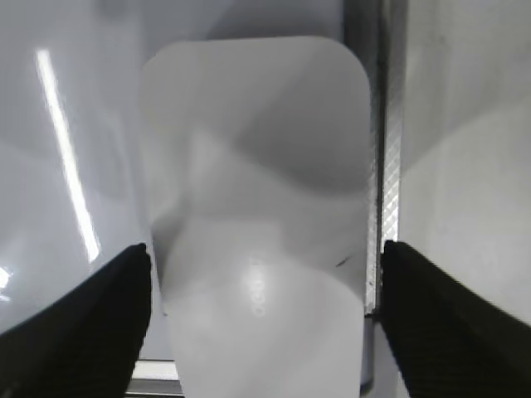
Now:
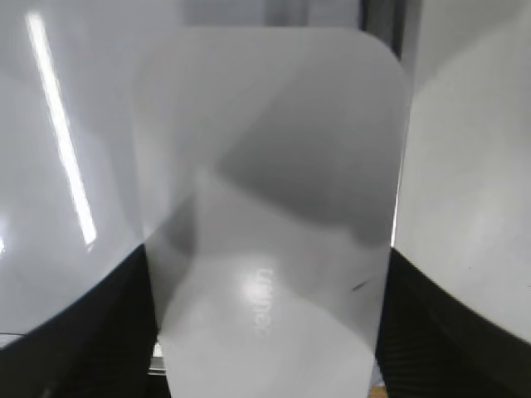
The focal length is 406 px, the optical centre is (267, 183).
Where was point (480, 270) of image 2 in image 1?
[503, 266]
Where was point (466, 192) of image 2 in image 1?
[481, 171]
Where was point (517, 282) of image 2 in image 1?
out of view
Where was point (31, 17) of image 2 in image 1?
out of view
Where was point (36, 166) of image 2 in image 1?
out of view
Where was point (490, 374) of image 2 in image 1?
on the gripper
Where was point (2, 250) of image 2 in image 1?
out of view
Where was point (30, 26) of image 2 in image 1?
out of view
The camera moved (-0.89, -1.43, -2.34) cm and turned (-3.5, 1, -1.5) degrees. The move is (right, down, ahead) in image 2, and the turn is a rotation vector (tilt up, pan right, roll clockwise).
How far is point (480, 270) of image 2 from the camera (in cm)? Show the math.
In image 1: (503, 266)
Lens distortion: small
Corrected for the turn = (503, 266) rotated by (3.5, -1, 1.5) degrees = (489, 246)
Parallax in y = 246 - 270 = -24 px
Pixels from centre = 246 - 183 = 63 px
Depth = (focal length * move down - pixels from centre * move ahead) / parallax = (406 * (-1.43) - 63 * (-2.34)) / (-24) = (-580.58 - (-147.42)) / (-24) = -433.16 / (-24) = 18.0 cm
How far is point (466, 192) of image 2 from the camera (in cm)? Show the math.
In image 1: (481, 171)
Lens distortion: small
Corrected for the turn = (481, 171) rotated by (3.5, -1, 1.5) degrees = (473, 152)
Parallax in y = 152 - 192 = -40 px
Pixels from centre = 152 - 183 = -31 px
Depth = (focal length * move down - pixels from centre * move ahead) / parallax = (406 * (-1.43) - (-31) * (-2.34)) / (-40) = (-580.58 - 72.54) / (-40) = -653.12 / (-40) = 16.3 cm
